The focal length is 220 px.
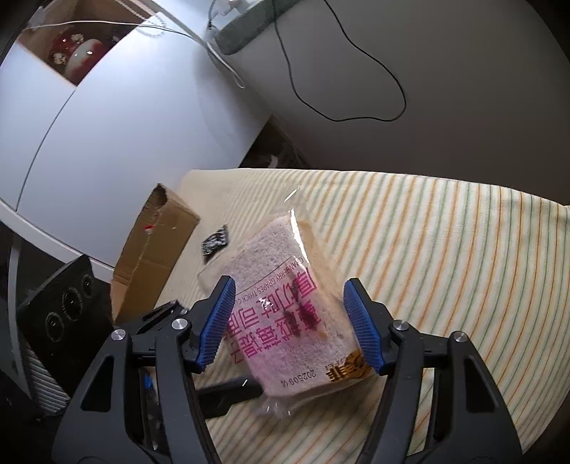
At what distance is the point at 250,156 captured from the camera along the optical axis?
2.350ft

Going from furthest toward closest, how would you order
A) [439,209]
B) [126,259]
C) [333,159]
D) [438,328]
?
[333,159] → [126,259] → [439,209] → [438,328]

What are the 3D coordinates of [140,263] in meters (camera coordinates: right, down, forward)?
(-0.222, 0.058, 0.280)

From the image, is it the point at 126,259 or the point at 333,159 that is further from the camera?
the point at 333,159

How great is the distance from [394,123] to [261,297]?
1.596 feet

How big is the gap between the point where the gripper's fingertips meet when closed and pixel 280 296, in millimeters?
10

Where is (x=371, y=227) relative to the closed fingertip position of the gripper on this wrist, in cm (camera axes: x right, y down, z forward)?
(6.4, -3.5, 3.2)

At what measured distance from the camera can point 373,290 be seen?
139 millimetres

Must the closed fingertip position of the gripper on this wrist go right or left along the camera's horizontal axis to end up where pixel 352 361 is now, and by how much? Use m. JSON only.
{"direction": "right", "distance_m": 0.031}

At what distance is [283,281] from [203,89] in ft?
1.89

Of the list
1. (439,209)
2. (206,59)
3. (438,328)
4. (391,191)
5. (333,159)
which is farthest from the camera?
(333,159)

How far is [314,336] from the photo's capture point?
104 mm

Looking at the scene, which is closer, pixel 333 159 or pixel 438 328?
pixel 438 328

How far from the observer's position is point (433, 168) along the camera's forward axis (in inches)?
18.40

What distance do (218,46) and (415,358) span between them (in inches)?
25.93

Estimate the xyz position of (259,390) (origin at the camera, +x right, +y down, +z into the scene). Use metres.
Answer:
(-0.014, 0.087, 0.091)

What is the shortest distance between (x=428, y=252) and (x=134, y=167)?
0.56 metres

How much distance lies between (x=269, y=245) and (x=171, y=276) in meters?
0.27

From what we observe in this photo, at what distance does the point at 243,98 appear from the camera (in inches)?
22.26

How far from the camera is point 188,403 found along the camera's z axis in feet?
0.13

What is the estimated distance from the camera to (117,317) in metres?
0.27

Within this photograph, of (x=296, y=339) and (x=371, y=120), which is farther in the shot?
(x=371, y=120)

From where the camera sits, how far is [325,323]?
104 mm

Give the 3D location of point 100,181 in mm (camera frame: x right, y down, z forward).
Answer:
(-422, -100, 358)

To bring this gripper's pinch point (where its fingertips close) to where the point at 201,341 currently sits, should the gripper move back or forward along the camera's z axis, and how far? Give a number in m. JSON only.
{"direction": "back", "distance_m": 0.060}

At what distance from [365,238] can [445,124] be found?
0.41 m

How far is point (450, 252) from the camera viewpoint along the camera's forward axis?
0.373 ft
